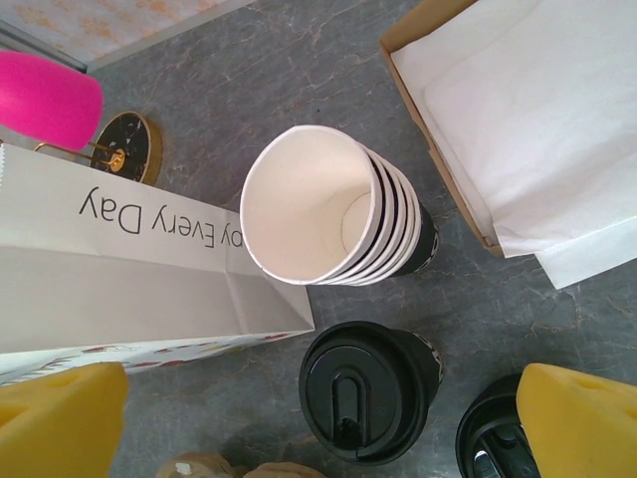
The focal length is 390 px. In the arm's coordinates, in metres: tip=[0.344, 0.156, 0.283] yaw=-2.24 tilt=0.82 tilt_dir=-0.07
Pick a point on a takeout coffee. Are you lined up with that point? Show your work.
Takeout coffee: at (363, 403)
Going straight down, the gripper lands at: (493, 333)
Error right in the picture ≈ -0.058 m
Error up in the picture ≈ -0.038 m
Picture right, in the arm's axes = (cos(yaw), sin(yaw)) = (cos(-2.24), sin(-2.24)) = (-0.620, -0.784)
Picture up, in the arm's axes = (-sin(yaw), cos(yaw)) = (0.784, -0.620)
Move = error right × picture right + error up × picture up = -0.058 × (-0.620, -0.784) + (-0.038) × (0.784, -0.620) = (0.006, 0.069) m
Goal = tip + move = (0.344, 0.156) + (0.006, 0.069) = (0.350, 0.225) m
Distance to move = √(0.006² + 0.069²) = 0.069 m
Lined up (within 0.02 m)? 0.069 ≥ 0.02, so no
